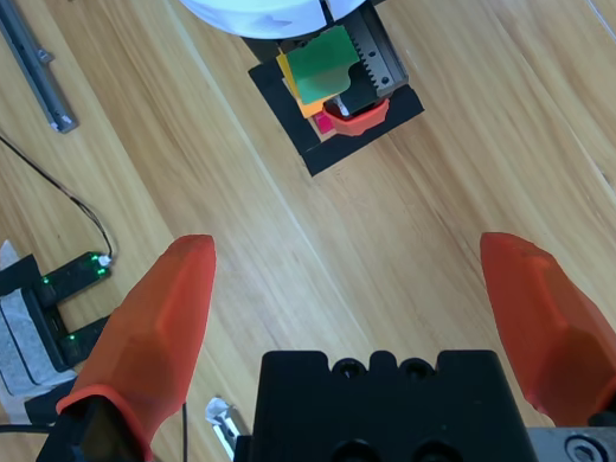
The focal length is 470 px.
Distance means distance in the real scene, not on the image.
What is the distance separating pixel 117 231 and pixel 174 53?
15.2 centimetres

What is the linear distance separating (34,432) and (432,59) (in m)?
0.431

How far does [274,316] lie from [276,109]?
0.163 m

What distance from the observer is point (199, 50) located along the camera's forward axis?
38.1 cm

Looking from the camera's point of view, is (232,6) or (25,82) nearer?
(232,6)

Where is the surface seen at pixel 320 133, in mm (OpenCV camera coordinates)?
(10, -77, 365)

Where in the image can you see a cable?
[34,167]

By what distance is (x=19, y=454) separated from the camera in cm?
37.8

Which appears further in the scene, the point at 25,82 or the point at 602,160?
the point at 25,82

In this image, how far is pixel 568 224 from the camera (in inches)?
13.32

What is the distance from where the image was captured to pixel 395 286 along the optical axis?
1.151 feet

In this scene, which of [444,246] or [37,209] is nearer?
[444,246]

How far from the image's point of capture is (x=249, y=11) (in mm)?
126

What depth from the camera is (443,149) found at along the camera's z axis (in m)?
0.353

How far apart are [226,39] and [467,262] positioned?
10.28 inches

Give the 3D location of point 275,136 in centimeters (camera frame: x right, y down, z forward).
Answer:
(-2.6, -7.5, 36.9)

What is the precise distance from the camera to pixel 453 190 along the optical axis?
35.0cm

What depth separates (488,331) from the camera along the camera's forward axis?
1.118ft
